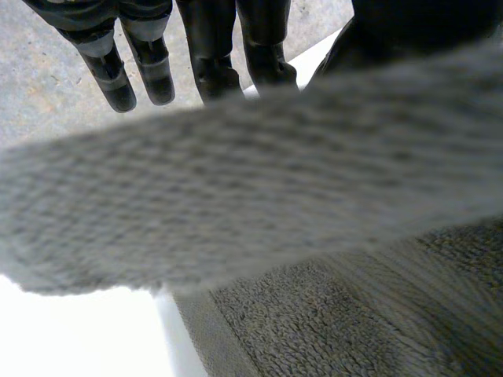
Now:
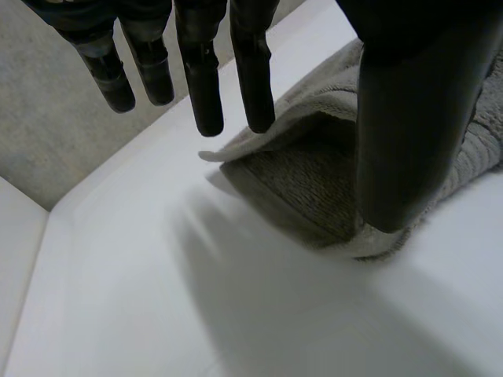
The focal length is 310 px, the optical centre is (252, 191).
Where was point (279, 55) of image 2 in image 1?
hidden
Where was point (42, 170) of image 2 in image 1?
out of view
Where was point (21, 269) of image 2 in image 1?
out of view
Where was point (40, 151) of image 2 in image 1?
out of view
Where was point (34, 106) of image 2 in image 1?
out of view
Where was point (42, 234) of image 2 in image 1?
out of view
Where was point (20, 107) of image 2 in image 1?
out of view
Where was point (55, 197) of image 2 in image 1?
out of view
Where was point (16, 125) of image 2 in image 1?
out of view
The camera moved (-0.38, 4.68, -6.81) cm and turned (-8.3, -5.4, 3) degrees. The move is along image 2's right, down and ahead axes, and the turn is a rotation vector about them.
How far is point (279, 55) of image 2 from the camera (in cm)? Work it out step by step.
Match in image 1: hidden, so can't triangulate
Estimated depth ~ 49.1 cm
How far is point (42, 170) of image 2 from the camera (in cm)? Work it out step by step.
Match in image 1: out of view, so can't triangulate
Estimated depth ~ 55.8 cm
